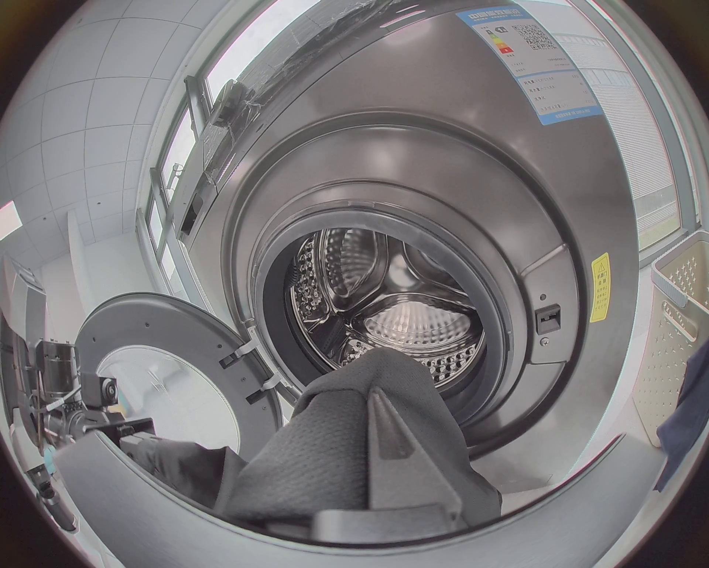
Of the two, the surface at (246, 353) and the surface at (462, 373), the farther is the surface at (246, 353).
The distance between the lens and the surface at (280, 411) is 305 millimetres.
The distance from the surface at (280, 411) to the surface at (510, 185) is 441 millimetres.
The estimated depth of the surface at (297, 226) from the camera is 176 millimetres.
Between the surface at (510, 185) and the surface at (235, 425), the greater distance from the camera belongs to the surface at (235, 425).
